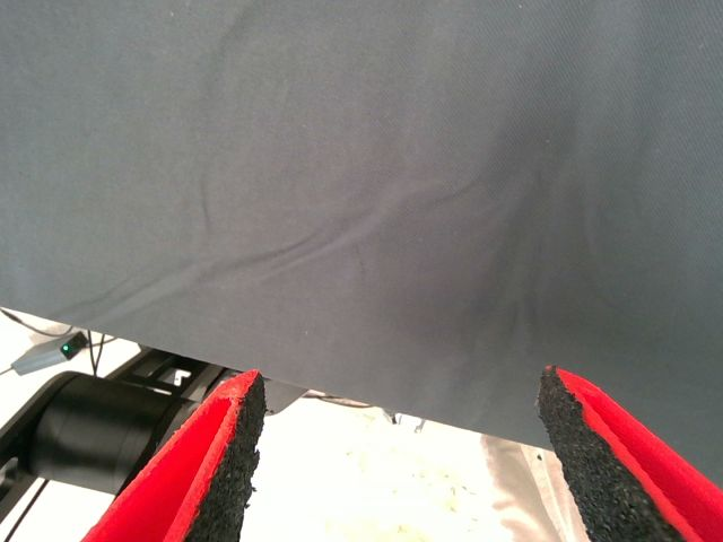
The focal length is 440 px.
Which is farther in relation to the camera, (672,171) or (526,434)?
(526,434)

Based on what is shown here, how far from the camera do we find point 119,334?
24.3 cm

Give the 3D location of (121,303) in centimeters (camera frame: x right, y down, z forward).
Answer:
(-13.2, 1.3, 23.4)

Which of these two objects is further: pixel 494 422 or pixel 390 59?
pixel 494 422

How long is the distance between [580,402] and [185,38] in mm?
189

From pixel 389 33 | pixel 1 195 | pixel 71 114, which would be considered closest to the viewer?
pixel 389 33

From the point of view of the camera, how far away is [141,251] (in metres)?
0.219

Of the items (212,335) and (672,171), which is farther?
(212,335)

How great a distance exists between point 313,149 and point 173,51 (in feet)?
0.225

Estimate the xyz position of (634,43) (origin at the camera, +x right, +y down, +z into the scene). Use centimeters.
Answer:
(10.1, -8.8, 16.1)

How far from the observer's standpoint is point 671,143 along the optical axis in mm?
174

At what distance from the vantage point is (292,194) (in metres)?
0.200

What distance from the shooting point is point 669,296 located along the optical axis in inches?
7.93

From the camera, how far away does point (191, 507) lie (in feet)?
0.203

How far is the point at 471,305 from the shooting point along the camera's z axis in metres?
0.215

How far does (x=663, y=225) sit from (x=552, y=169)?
56 mm

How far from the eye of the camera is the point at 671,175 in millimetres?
180

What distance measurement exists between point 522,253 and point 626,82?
0.078 m

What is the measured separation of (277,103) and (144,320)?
5.50 inches

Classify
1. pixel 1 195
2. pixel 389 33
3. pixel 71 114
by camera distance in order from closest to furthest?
pixel 389 33, pixel 71 114, pixel 1 195

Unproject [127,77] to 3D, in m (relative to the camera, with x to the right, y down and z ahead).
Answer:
(-0.101, -0.086, 0.183)

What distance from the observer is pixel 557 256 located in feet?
0.655
